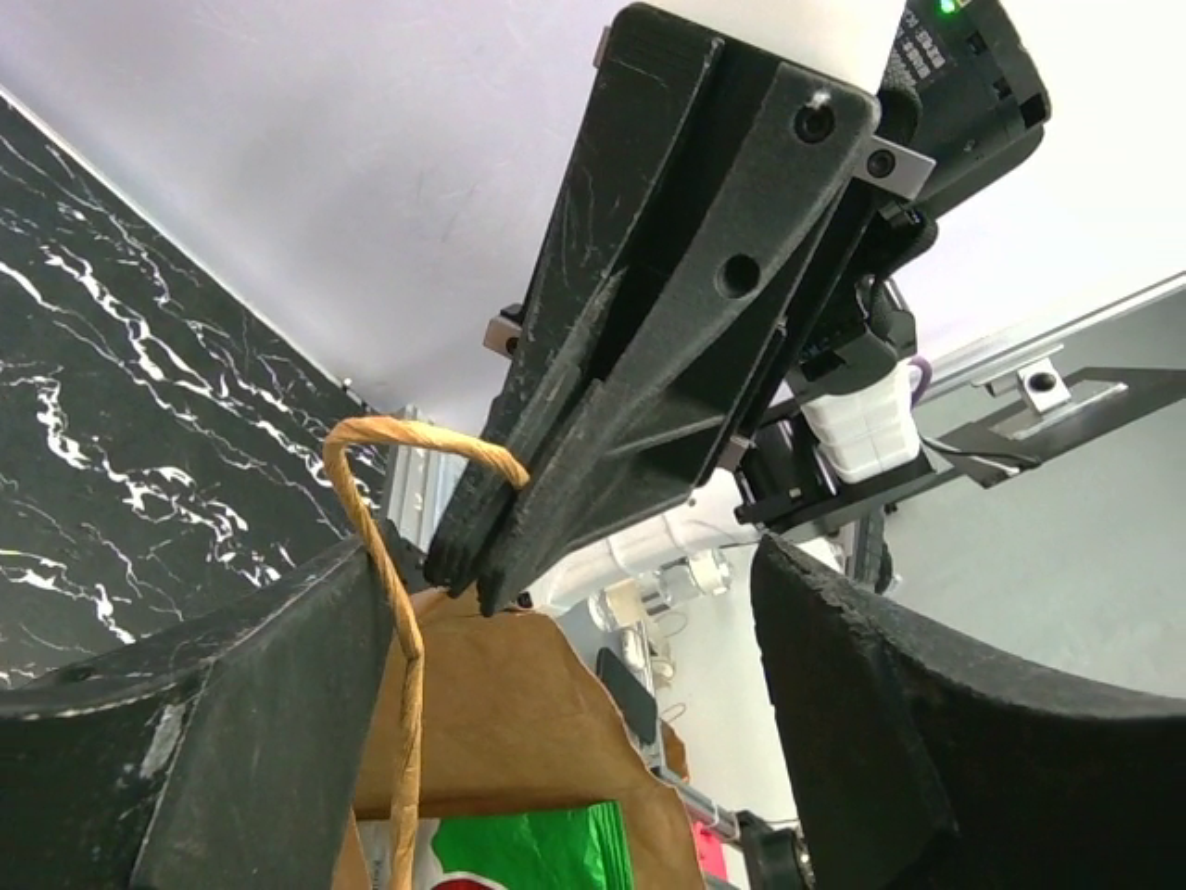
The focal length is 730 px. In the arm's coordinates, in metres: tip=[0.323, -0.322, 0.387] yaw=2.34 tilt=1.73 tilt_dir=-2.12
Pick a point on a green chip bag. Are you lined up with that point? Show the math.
Green chip bag: pixel (538, 844)
Where the gripper would land if lowered vertically: (570, 542)
Offset right in the picture ~ 0.185 m, after correcting for the viewing angle (in raw pixels, the point is left of the landing spot)
Offset up in the picture ~ 0.062 m, after correcting for the viewing angle (in raw pixels, the point is below the landing spot)
Picture right, in the arm's axes = (cos(yaw), sin(yaw)) = (cos(2.34), sin(2.34)) = (-0.696, 0.718)
Picture up, in the arm's axes = (-sin(yaw), cos(yaw)) = (-0.718, -0.696)
Move = offset right * picture right + offset up * picture up = 0.185 * (-0.696, 0.718) + 0.062 * (-0.718, -0.696) = (-0.173, 0.090) m
New position = tip + move = (0.323, -0.322) + (-0.173, 0.090) = (0.150, -0.232) m
Length of the move = sqrt((-0.173)**2 + 0.090**2) = 0.195 m
Lined up (within 0.02 m)? 0.195 >= 0.02, so no
